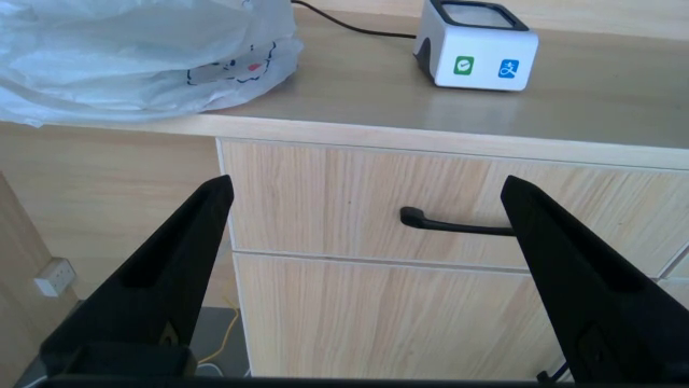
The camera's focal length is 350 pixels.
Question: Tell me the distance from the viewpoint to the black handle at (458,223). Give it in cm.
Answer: 32.5 centimeters

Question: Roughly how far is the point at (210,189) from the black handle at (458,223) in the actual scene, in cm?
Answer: 25.9 centimeters

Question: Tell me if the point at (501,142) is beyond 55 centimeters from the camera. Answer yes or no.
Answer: No

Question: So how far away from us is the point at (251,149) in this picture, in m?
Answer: 0.275 meters

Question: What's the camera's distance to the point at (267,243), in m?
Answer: 0.345 meters

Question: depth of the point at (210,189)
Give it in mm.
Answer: 115 millimeters

